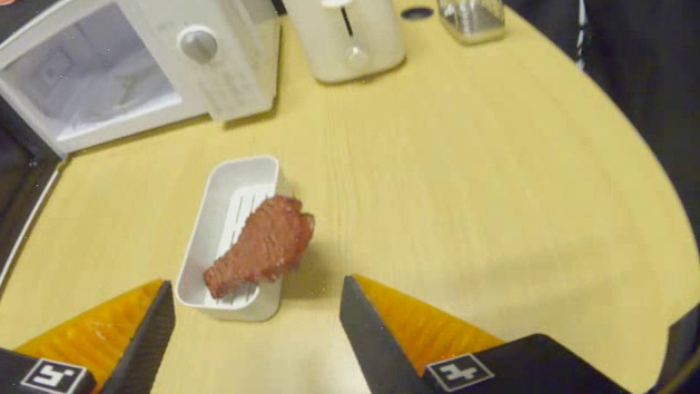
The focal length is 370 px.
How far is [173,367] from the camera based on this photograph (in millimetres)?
242

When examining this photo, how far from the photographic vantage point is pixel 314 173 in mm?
354

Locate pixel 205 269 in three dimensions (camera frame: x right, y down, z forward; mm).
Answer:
(-114, 72, 272)

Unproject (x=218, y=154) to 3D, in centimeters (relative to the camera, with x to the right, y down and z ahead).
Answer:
(-15.4, -5.6, 39.8)

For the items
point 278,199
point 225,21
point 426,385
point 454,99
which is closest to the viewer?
point 426,385

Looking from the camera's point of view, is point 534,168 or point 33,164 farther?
point 33,164

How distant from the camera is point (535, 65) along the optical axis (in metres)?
0.39

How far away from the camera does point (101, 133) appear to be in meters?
0.44

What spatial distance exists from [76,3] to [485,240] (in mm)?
497

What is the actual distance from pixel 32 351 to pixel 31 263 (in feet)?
1.41

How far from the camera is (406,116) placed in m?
0.38

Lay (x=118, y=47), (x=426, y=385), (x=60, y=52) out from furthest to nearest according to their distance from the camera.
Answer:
(x=118, y=47), (x=60, y=52), (x=426, y=385)

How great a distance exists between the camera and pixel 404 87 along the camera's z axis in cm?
41.2

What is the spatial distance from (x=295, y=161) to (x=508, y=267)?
240mm

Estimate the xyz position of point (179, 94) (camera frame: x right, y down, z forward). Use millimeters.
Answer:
(-215, -149, 401)

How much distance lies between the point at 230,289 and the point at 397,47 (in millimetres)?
362

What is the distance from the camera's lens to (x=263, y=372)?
237 mm

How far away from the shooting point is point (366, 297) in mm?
137

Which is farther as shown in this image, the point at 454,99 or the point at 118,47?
the point at 118,47

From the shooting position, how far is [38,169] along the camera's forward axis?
15.69 inches

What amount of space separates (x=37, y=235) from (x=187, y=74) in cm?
35.7

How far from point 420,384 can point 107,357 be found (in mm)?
88
